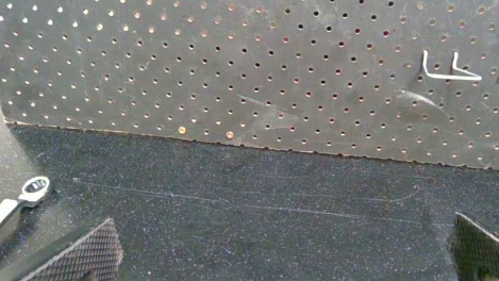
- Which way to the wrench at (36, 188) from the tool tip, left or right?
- Left
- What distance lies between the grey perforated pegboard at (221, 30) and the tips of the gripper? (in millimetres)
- Approx. 261 mm
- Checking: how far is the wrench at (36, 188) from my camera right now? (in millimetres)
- Approx. 311 mm
